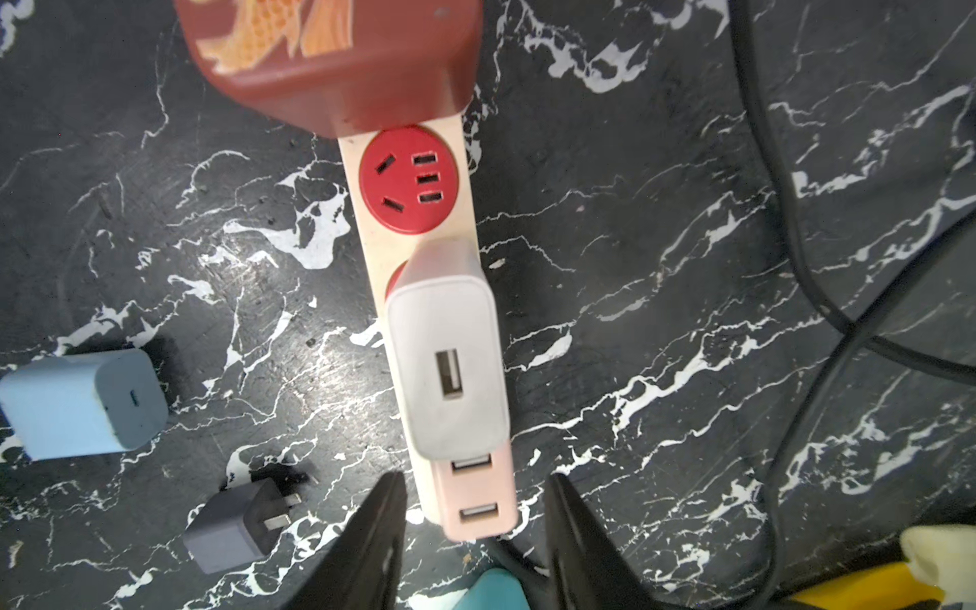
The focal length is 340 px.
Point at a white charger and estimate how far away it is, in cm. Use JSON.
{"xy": [446, 363], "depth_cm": 8.4}
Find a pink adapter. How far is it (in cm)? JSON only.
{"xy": [475, 495], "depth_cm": 10.8}
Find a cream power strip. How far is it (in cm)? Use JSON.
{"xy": [370, 245], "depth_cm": 13.2}
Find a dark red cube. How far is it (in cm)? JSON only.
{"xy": [338, 64], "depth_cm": 6.5}
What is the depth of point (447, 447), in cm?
8.9
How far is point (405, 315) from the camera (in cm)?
7.9
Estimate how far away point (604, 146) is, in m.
0.155
